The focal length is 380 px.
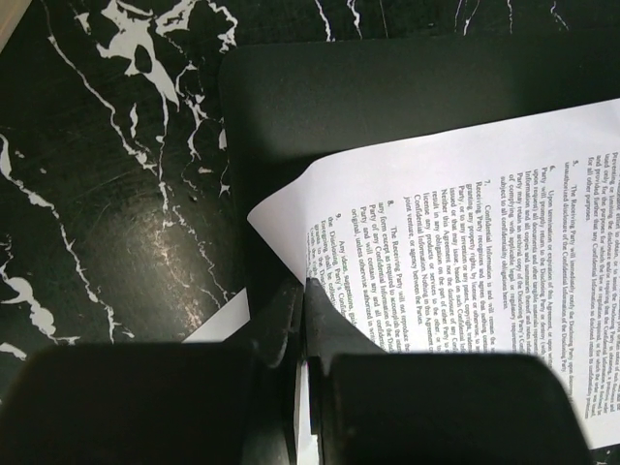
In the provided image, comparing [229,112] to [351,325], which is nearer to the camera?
[351,325]

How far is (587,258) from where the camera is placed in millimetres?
194

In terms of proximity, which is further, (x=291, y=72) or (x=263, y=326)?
(x=291, y=72)

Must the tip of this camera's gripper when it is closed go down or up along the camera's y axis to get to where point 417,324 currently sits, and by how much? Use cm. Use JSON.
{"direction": "down", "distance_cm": 2.5}

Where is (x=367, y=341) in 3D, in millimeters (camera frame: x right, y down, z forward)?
(12, 23, 83)

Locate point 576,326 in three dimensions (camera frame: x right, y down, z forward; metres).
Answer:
(0.146, 0.050, 0.205)

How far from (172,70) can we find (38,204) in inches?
2.96

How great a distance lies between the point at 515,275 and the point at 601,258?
0.160ft

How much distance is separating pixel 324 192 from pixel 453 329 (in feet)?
0.326

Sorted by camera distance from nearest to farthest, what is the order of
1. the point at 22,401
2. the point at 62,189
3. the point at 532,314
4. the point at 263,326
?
1. the point at 22,401
2. the point at 263,326
3. the point at 62,189
4. the point at 532,314

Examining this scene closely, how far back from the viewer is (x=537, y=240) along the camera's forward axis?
7.36 inches

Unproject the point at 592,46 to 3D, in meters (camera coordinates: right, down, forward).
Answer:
(0.126, -0.085, 0.167)

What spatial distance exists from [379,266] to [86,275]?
128mm

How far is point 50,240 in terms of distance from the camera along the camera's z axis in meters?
0.152

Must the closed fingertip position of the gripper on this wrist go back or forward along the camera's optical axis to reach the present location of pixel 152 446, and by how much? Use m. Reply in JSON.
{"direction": "back", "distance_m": 0.117}

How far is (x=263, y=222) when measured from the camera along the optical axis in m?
0.164

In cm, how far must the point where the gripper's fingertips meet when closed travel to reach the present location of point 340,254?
3.1

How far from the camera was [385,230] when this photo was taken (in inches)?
6.83

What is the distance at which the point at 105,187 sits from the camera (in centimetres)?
15.0

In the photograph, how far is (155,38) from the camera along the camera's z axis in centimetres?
14.0

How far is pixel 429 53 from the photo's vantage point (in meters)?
0.157

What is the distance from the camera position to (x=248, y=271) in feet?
0.552

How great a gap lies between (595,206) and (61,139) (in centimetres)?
24.3

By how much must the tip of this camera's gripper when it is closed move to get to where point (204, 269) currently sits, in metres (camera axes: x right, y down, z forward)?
(-0.045, -0.005, 0.016)

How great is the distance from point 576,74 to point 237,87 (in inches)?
5.97

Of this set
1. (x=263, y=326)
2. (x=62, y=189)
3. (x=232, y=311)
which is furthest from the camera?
(x=232, y=311)

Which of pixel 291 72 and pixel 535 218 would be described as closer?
pixel 291 72
